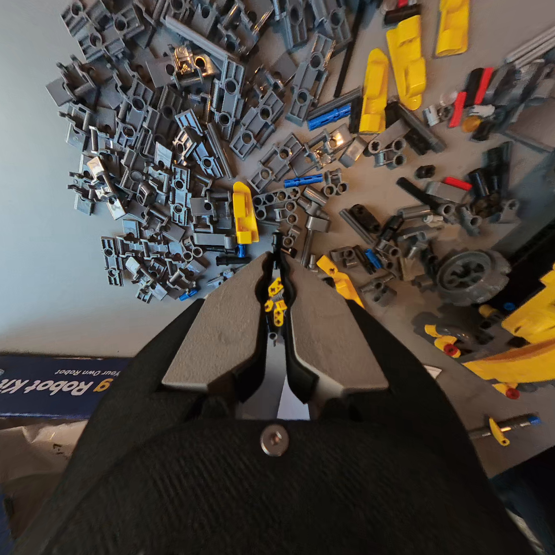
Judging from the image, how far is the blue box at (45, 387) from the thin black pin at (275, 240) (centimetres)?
approx. 20.9 cm
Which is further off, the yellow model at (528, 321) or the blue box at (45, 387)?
the blue box
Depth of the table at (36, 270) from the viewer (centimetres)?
approx. 18.4 cm
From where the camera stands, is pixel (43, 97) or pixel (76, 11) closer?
pixel (76, 11)
